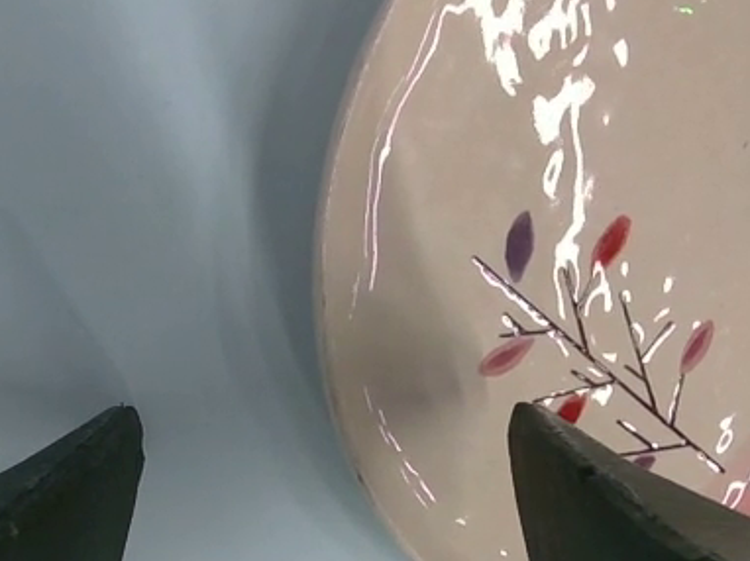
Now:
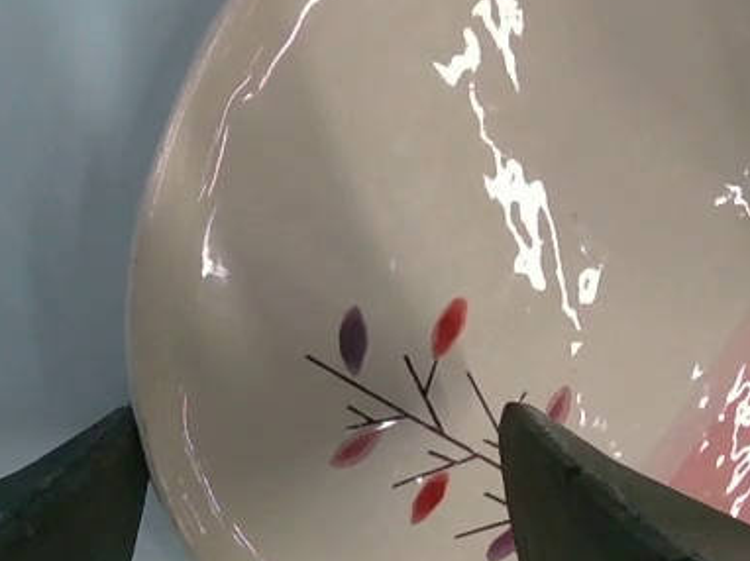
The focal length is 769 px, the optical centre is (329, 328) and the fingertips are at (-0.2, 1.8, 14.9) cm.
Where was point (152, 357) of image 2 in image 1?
[333, 239]
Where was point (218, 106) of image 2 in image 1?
out of view
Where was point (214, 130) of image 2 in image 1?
[430, 10]
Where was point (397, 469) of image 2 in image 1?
[540, 384]
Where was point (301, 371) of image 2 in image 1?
[465, 272]
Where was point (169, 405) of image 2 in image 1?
[344, 285]
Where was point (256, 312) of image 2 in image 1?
[432, 207]
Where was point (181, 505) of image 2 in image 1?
[341, 389]
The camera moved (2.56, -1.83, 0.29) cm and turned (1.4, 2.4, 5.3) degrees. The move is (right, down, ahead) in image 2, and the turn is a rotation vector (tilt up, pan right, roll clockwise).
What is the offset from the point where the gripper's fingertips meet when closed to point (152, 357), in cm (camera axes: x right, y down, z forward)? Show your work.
In image 1: (333, 239)
Lens distortion: small
With the camera's turn undone = (333, 239) rotated by (-1.4, -2.4, -5.3) degrees = (293, 259)
Disparity in x = 293 - 152 = 141 px
Pixels from centre = 293 - 329 = -36 px
Depth = (focal length * move right - pixels from centre * move ahead) / disparity = (769 * 2.56 - (-36) * 0.29) / 141 = (1968.64 - (-10.44)) / 141 = 1979.08 / 141 = 14.0 cm
Right of the camera = (x - centre x) * depth / focal length = (152 - 329) * 14.0 / 769 = -3.2 cm
Down from the camera = (y - centre y) * depth / focal length = (357 - 328) * 14.0 / 769 = 0.5 cm
Offset = (right, down, depth) - fingertips = (-3.2, 0.5, 14.0) - (-0.2, 1.8, 14.9) = (-3.0, -1.3, -0.9) cm
Would the fingertips close on that exact spot? maybe
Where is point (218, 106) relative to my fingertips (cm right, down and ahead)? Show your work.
In image 1: out of view, so can't triangulate
Estimated depth ≈ 13.1 cm
Right of the camera = (x - centre x) * depth / focal length = (218 - 329) * 13.1 / 769 = -1.9 cm
Down from the camera = (y - centre y) * depth / focal length = (106 - 328) * 13.1 / 769 = -3.8 cm
Offset = (right, down, depth) - fingertips = (-1.9, -3.8, 13.1) - (-0.2, 1.8, 14.9) = (-1.7, -5.6, -1.8) cm
Would the fingertips close on that exact spot? no
